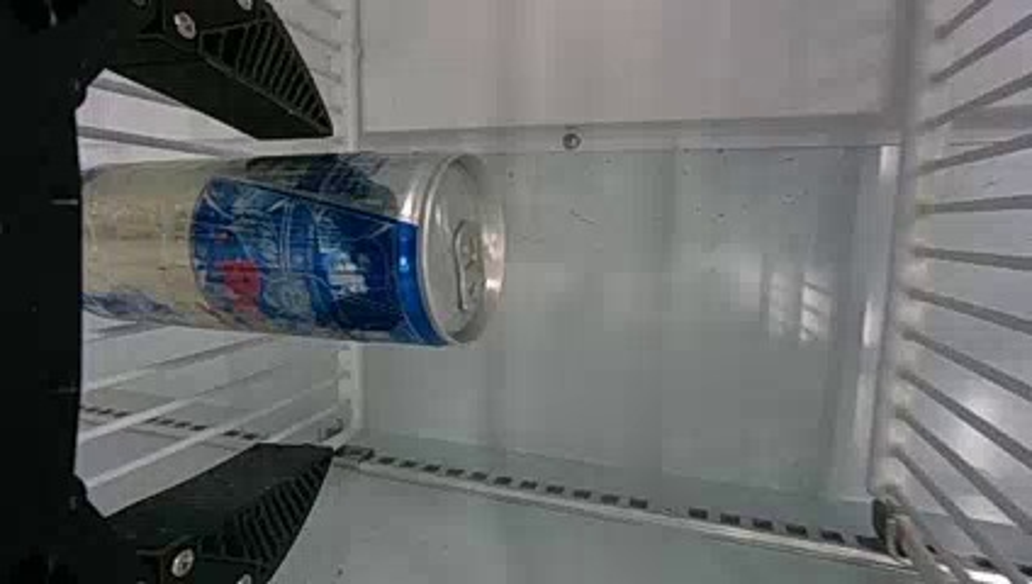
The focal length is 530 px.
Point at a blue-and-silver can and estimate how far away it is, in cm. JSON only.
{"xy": [339, 246], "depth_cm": 12.5}
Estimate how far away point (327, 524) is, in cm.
24.5
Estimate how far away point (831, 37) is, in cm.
22.9
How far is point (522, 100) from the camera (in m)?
0.278
